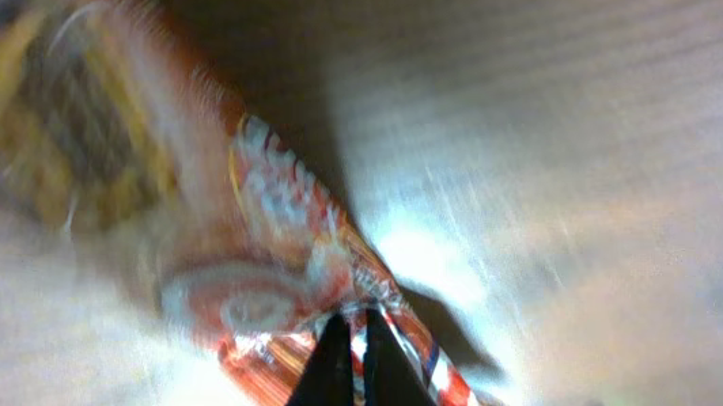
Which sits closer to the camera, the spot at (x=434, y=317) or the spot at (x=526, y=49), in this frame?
the spot at (x=526, y=49)
